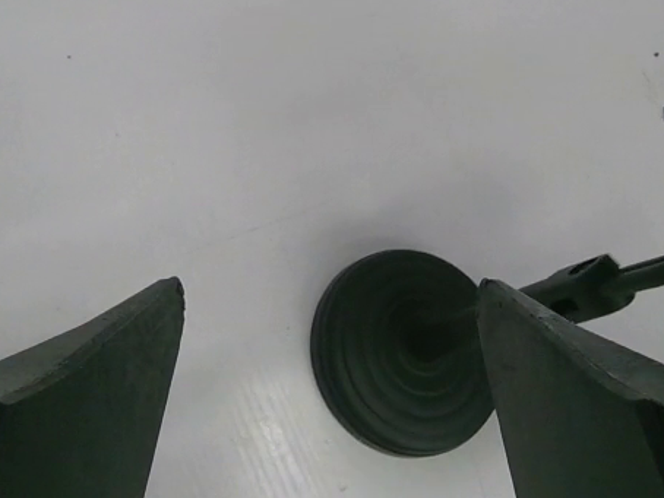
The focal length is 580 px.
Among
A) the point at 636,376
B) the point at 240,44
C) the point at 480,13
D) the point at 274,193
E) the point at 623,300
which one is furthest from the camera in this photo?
the point at 480,13

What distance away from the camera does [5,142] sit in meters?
0.285

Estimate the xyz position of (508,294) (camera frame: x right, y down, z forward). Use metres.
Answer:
(0.040, 0.010, 0.129)

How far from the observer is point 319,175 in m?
0.339

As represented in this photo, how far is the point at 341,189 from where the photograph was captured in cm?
34.2

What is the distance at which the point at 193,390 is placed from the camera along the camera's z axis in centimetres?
27.9

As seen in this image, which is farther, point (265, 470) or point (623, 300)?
point (265, 470)

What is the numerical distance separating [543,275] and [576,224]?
0.176 ft

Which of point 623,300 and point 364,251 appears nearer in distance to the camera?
point 623,300

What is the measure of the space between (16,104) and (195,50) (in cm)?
10.3

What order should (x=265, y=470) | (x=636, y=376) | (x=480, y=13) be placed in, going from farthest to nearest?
(x=480, y=13) → (x=265, y=470) → (x=636, y=376)

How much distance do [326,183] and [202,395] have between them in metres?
0.138

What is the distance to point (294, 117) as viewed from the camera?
347 millimetres

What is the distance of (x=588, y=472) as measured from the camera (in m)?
0.086

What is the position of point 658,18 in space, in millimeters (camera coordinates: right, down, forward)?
(301, -213, 513)

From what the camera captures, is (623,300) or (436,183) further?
(436,183)

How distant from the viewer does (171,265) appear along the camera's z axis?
0.965ft

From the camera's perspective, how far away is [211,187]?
315mm

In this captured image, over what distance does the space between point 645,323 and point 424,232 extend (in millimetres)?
173

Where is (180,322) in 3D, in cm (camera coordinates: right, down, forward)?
(-4.0, 1.9, 15.1)

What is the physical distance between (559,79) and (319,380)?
1.009ft

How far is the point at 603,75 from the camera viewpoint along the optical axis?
45.9cm

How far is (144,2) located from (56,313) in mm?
191
